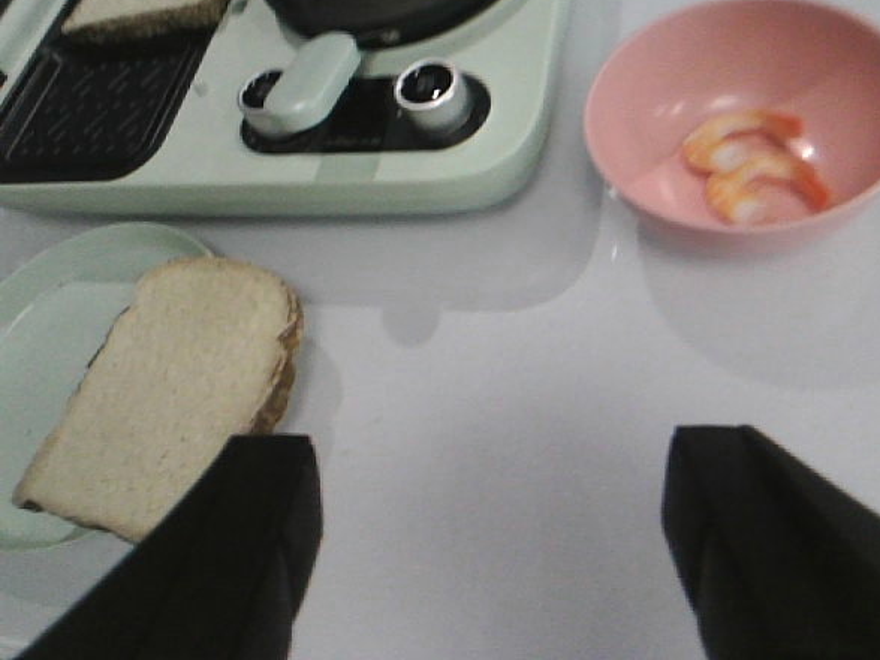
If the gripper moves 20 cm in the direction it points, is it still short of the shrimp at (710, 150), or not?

yes

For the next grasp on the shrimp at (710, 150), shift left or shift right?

Easy: right.

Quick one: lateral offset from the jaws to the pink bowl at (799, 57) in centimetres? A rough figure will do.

Just about 14 cm right.

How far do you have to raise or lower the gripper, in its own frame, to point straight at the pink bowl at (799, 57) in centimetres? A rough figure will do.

Shift 5 cm up to line up.

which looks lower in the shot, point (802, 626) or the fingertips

In the shot, point (802, 626) appears lower than the fingertips.

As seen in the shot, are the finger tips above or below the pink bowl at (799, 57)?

In the shot, the finger tips are below the pink bowl at (799, 57).

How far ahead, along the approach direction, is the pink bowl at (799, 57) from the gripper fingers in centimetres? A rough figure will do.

The pink bowl at (799, 57) is 25 cm ahead.

